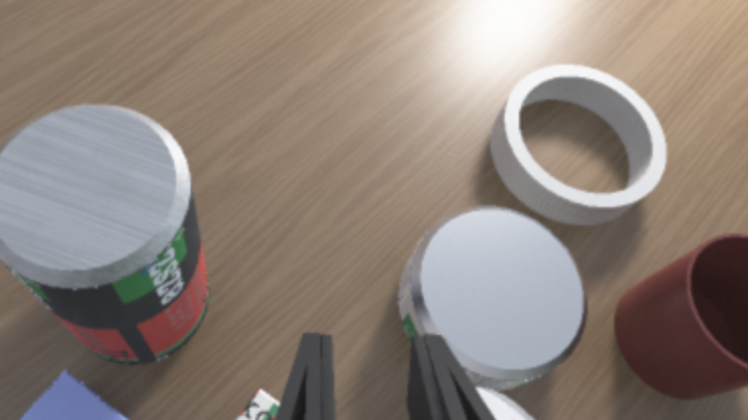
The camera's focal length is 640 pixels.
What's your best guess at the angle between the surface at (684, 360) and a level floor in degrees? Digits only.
90
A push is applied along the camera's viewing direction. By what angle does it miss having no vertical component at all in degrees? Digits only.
63
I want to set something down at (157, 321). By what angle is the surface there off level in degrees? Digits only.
90
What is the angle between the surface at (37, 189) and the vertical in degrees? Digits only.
90
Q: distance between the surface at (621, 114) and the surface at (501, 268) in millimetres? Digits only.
144
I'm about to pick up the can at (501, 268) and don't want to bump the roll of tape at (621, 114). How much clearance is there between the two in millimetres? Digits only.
25
